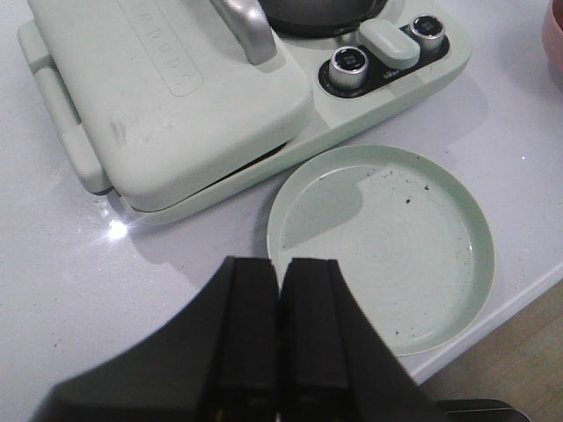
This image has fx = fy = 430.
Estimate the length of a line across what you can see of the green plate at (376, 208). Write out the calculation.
Physical size ≈ 18.4 cm
Opposite edges: (290, 178), (484, 302)
Size in pixels = √((484 - 290)² + (302 - 178)²) = 230 px
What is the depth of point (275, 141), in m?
0.331
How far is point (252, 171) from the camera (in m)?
0.346
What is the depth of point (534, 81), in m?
0.463
